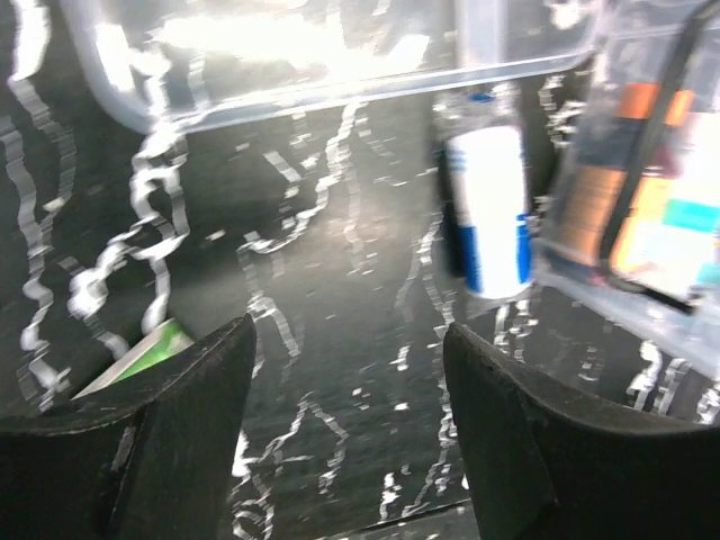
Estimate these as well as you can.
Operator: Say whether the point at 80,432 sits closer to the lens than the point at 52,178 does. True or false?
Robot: true
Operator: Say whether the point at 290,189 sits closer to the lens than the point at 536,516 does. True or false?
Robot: false
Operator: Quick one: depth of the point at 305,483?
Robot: 26 centimetres
